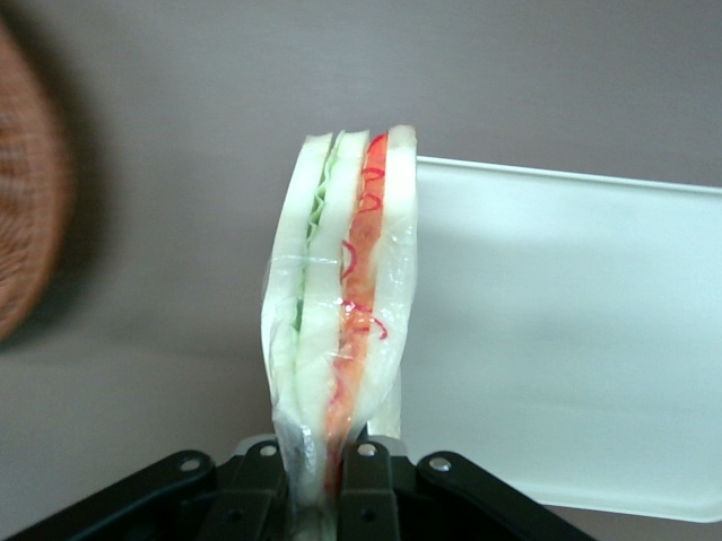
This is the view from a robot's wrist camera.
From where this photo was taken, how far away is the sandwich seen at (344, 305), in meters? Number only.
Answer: 0.134
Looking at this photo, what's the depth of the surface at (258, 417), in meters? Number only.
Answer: 0.361
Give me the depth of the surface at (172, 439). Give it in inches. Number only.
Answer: 14.7
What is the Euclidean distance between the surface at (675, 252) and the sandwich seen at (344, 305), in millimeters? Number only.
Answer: 285
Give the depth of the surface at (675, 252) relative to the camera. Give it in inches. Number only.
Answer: 12.0
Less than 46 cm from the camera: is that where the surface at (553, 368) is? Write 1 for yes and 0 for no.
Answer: 1
